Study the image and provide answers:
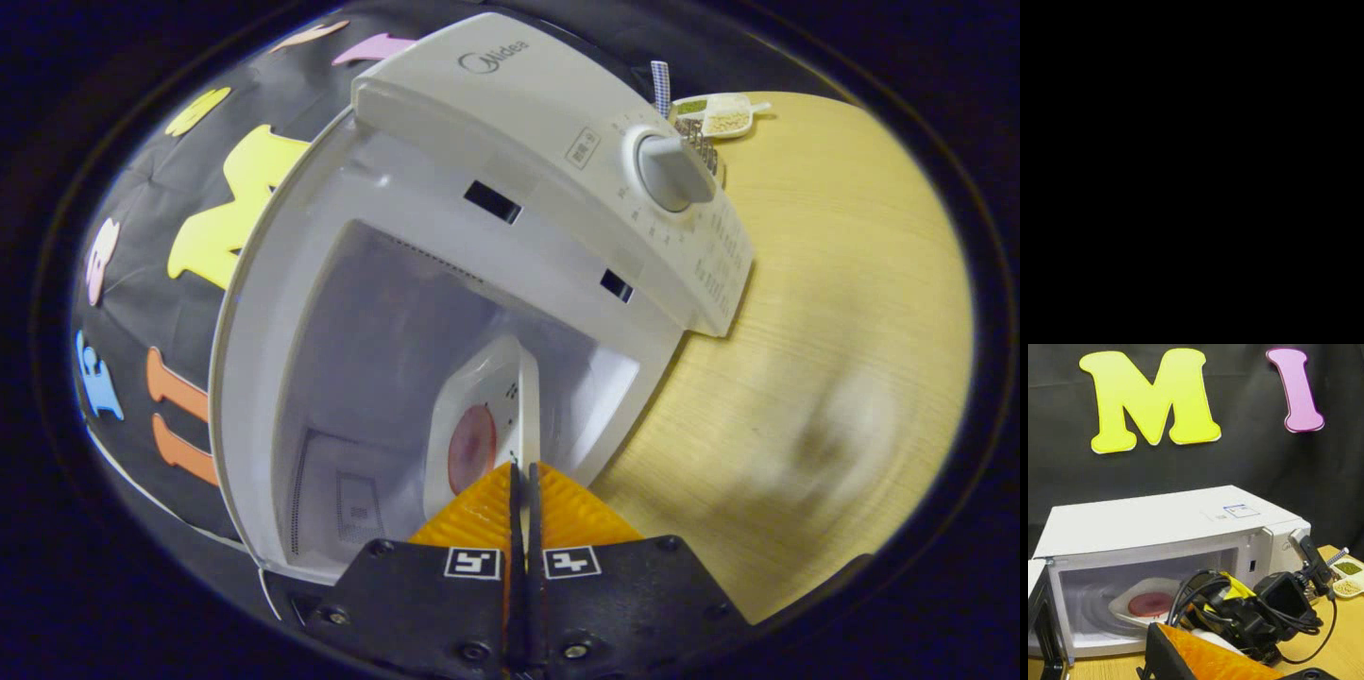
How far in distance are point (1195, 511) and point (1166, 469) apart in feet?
0.946

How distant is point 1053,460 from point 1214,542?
0.453m

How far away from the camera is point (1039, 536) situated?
66.0 cm

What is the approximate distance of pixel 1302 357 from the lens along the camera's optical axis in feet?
2.733

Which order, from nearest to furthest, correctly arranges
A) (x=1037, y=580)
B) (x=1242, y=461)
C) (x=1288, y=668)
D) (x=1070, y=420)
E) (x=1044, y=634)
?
1. (x=1037, y=580)
2. (x=1044, y=634)
3. (x=1288, y=668)
4. (x=1070, y=420)
5. (x=1242, y=461)

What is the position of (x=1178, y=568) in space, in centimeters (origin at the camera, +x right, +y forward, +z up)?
(-3.1, 62.4, -13.1)

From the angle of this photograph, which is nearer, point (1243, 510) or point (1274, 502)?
point (1243, 510)

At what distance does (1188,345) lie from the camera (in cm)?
73.6

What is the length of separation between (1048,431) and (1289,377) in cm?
71.5

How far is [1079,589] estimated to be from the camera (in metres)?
0.562

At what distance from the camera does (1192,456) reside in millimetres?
796

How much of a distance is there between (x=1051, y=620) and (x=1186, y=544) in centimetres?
21.5

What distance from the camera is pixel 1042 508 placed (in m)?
0.653

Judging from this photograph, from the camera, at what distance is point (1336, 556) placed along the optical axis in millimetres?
587

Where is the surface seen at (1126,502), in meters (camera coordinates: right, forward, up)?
(-0.133, 0.582, 0.021)

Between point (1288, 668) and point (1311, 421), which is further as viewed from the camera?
point (1311, 421)

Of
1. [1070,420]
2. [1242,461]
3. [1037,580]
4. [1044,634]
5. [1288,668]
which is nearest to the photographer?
[1037,580]

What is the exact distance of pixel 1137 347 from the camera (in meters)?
0.680

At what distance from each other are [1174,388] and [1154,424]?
125mm

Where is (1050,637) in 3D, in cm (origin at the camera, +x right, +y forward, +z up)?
(-18.6, 36.3, -20.7)

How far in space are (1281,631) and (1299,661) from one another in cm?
23.7

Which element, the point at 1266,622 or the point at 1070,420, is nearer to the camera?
the point at 1266,622

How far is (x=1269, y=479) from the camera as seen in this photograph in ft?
2.861
